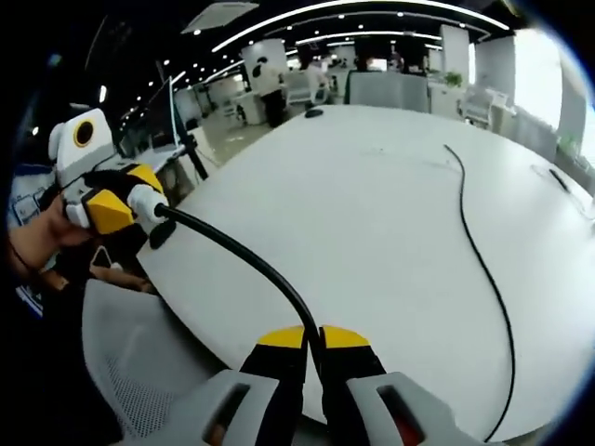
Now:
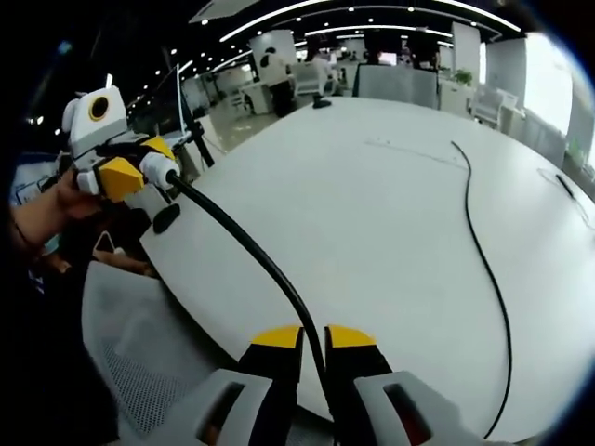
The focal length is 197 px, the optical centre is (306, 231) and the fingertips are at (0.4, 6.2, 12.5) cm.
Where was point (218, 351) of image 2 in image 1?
[216, 364]
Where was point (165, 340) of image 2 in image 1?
[165, 355]
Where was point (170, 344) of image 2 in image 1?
[171, 359]
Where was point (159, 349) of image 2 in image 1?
[160, 364]
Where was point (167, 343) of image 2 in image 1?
[168, 358]
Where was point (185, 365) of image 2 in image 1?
[185, 378]
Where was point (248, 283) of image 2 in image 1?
[246, 296]
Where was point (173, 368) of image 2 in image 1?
[174, 383]
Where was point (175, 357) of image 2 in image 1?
[175, 371]
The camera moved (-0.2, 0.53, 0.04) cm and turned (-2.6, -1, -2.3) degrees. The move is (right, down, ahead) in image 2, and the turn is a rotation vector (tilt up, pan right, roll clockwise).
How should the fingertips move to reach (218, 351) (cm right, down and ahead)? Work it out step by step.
Match in image 1: (216, 364)
Lens distortion: too large to triangulate
Depth by eye ~ 22.8 cm
Right of the camera ~ -12.9 cm
Down from the camera ~ 17.6 cm
Offset = (right, down, depth) - fingertips = (-12.9, 17.6, 22.8) - (0.4, 6.2, 12.5) = (-13.3, 11.4, 10.3) cm
Between the fingers? no
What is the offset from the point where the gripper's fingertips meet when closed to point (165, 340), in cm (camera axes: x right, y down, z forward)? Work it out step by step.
Match in image 1: (165, 355)
Lens distortion: too large to triangulate
Depth by eye ~ 20.1 cm
Right of the camera ~ -20.9 cm
Down from the camera ~ 16.1 cm
Offset = (right, down, depth) - fingertips = (-20.9, 16.1, 20.1) - (0.4, 6.2, 12.5) = (-21.3, 9.9, 7.6) cm
Between the fingers? no
